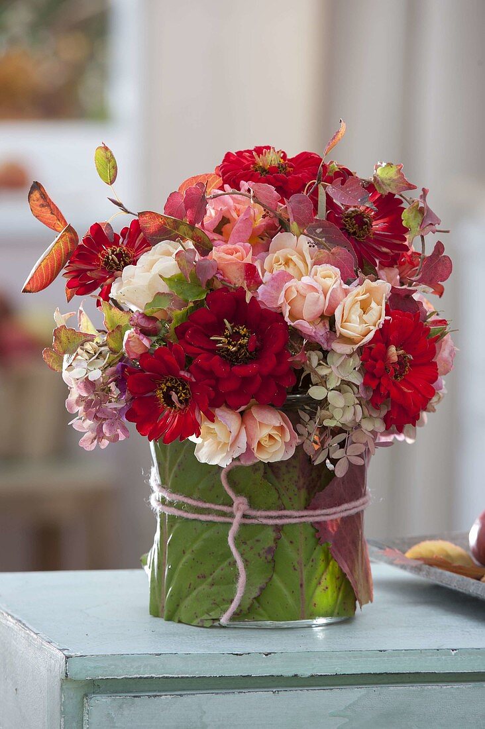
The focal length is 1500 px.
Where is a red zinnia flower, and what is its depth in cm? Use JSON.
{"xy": [238, 350], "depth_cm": 86.9}
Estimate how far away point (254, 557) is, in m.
0.915
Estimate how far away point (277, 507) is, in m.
0.916
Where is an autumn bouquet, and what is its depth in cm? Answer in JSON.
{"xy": [257, 367], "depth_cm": 86.1}
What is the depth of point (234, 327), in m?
0.873
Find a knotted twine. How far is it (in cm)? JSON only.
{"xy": [242, 517], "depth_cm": 91.6}
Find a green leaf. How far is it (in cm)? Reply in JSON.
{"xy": [205, 545], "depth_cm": 92.4}
